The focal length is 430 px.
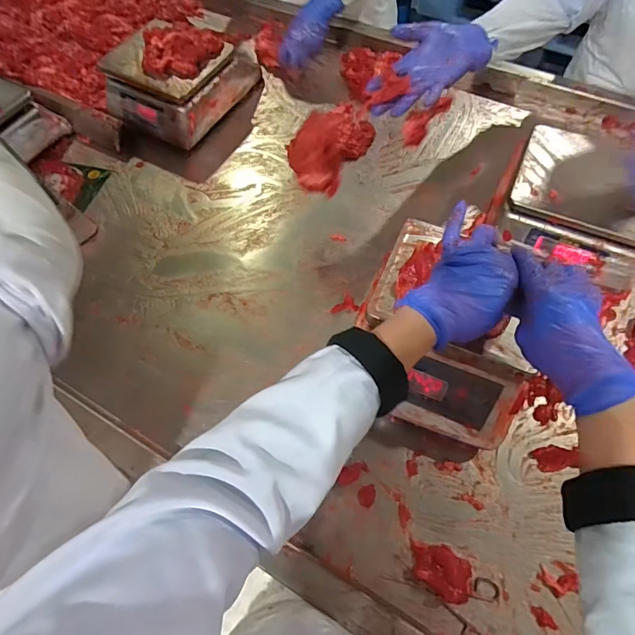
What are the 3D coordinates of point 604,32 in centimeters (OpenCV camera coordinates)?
(52.9, -52.6, 78.7)

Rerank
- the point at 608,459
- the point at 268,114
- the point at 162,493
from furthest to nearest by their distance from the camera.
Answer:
the point at 268,114 → the point at 608,459 → the point at 162,493

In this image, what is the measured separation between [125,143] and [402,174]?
569 mm

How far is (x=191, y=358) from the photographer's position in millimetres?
661

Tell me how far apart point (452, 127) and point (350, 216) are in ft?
1.02

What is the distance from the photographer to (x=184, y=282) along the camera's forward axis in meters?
0.74

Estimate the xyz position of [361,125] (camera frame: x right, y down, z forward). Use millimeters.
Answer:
(90, -388, 864)

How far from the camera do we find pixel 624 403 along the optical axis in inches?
13.06

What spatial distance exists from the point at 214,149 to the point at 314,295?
0.41 metres

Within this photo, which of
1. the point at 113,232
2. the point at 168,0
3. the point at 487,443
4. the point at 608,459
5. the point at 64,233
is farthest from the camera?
the point at 168,0

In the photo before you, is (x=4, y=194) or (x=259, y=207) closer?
(x=4, y=194)

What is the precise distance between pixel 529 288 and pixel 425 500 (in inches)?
12.52

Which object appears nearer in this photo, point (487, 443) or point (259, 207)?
point (487, 443)

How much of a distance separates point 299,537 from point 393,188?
2.019 ft

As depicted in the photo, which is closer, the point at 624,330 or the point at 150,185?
the point at 624,330

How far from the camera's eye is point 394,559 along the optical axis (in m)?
0.53

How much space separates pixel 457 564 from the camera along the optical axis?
19.79 inches

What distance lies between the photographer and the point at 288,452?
0.30 meters

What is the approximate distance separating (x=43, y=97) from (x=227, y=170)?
0.39m

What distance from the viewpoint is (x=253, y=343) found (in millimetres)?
668

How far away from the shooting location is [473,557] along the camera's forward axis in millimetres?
523

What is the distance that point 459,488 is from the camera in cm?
56.2

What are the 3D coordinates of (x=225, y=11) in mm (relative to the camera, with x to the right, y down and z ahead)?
(-242, -803, 1122)
